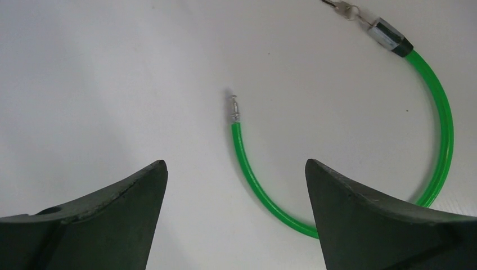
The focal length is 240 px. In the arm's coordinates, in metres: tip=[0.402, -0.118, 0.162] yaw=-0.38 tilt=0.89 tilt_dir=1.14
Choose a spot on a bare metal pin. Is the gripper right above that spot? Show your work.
Bare metal pin: pixel (235, 109)
Where the gripper would land: (230, 150)
Gap right in the picture ≈ 0.007 m
Gap up in the picture ≈ 0.051 m
Picture right, in the arm's axes = (cos(yaw), sin(yaw)) = (cos(-0.38), sin(-0.38)) = (0.929, -0.371)
Picture up, in the arm's axes = (-sin(yaw), cos(yaw)) = (0.371, 0.929)
Move = gap right · picture right + gap up · picture up = 0.007 · (0.929, -0.371) + 0.051 · (0.371, 0.929) = (0.025, 0.045) m
Goal = tip + move = (0.402, -0.118) + (0.025, 0.045) = (0.427, -0.073) m
Distance to move = √(0.025² + 0.045²) = 0.051 m
Lined up (within 0.02 m)? 0.051 ≥ 0.02, so no
